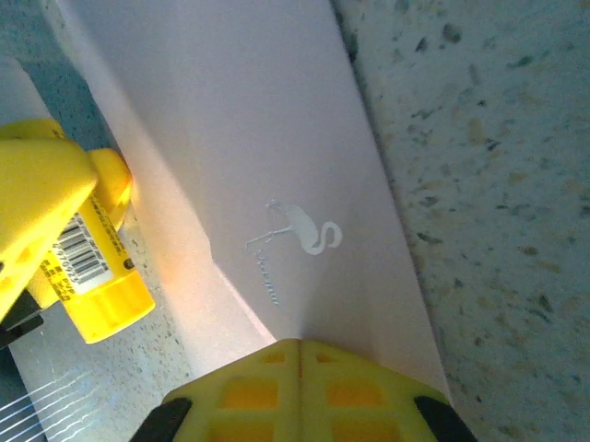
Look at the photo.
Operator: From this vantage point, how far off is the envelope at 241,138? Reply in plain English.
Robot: Its depth is about 9.3 centimetres.
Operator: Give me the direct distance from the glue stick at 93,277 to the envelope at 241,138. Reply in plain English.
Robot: approx 6.7 centimetres
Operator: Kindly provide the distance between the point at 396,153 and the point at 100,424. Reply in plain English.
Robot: Estimated: 35.1 centimetres.
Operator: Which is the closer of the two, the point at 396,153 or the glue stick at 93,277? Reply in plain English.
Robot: The point at 396,153 is closer to the camera.
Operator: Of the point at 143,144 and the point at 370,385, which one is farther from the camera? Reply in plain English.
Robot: The point at 143,144 sits farther back.
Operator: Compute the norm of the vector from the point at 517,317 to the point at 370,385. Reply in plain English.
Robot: ~3.0 centimetres
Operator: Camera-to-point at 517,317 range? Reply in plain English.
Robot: It's 6.2 centimetres away.
